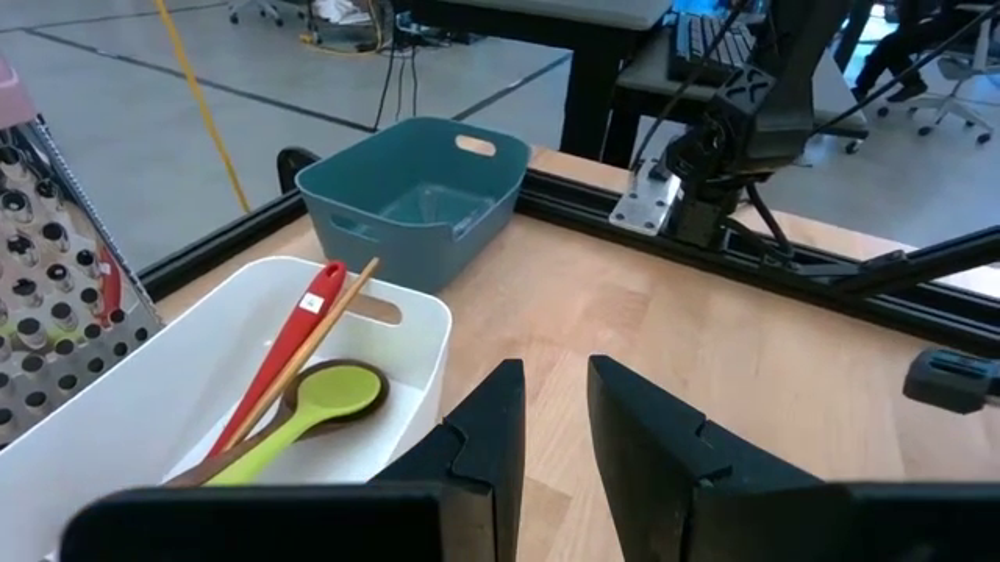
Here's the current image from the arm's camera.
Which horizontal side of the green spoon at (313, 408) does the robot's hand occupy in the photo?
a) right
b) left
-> a
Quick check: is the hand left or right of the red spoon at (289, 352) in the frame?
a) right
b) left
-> a
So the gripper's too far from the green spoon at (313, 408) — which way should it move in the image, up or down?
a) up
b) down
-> b
